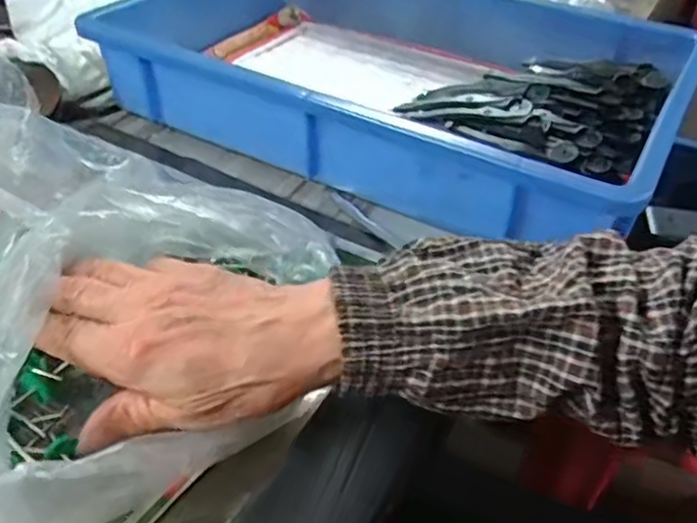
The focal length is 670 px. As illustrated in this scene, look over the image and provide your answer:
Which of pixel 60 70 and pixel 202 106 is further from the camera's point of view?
pixel 60 70

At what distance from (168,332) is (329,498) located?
0.099m

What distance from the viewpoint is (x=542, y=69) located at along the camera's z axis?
57.5 centimetres

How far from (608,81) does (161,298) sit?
16.33 inches

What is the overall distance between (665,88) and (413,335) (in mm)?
390

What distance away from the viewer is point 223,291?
302 millimetres

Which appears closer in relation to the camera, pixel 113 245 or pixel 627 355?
pixel 627 355

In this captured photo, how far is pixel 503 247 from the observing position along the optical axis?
1.022 feet

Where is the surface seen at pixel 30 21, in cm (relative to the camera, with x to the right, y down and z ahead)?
(-30.4, -22.9, 64.2)

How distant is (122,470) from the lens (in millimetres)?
266

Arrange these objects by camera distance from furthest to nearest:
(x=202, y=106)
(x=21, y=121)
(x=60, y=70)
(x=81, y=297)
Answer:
(x=60, y=70) > (x=202, y=106) > (x=21, y=121) > (x=81, y=297)

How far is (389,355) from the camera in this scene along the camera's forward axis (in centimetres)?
27.8

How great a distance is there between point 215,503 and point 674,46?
505mm

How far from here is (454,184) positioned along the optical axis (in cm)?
42.9

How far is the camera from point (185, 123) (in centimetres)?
53.4

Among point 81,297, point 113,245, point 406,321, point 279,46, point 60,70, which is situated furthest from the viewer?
point 279,46

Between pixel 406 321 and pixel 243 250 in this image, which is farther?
pixel 243 250

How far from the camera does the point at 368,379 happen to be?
284mm

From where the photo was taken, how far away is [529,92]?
0.551 m

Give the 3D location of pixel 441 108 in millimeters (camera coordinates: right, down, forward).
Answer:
(79, -129, 564)

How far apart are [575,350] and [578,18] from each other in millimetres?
429

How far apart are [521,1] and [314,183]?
28.2cm

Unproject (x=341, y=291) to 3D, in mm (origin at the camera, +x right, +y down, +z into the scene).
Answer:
(-3, 13, 287)
